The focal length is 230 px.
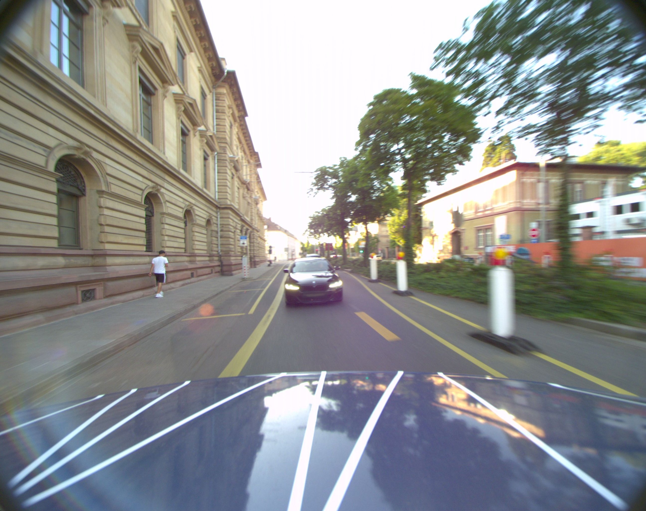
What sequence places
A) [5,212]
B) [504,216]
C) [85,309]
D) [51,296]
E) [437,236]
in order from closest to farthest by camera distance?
[5,212] → [51,296] → [85,309] → [504,216] → [437,236]

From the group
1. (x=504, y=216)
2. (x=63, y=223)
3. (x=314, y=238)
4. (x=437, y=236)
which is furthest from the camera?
(x=314, y=238)

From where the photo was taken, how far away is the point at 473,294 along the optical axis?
671 cm

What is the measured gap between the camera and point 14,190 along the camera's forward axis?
15.5 ft

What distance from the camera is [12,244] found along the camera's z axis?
4.70 meters

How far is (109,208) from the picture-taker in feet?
23.6

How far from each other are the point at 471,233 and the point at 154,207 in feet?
107

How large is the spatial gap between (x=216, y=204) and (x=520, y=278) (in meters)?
18.1

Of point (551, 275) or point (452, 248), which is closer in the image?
point (551, 275)

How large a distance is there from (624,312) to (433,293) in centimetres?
427

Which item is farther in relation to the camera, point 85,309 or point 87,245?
point 87,245

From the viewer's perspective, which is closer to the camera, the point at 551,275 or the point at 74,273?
the point at 551,275

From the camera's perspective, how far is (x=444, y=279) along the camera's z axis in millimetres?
8508

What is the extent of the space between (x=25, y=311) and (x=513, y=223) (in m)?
32.3

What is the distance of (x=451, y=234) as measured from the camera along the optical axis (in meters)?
32.6

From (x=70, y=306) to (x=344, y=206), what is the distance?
14.9m

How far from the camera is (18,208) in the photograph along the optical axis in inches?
188

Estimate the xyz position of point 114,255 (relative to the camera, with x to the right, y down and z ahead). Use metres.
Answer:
(-6.89, -0.10, 7.45)

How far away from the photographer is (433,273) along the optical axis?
396 inches

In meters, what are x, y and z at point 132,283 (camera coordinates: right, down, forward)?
(-6.80, 0.89, 8.05)

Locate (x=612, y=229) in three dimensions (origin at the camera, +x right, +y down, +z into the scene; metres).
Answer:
(22.31, -2.23, 17.58)

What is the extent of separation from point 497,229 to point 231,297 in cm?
2852

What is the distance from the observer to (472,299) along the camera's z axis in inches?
255
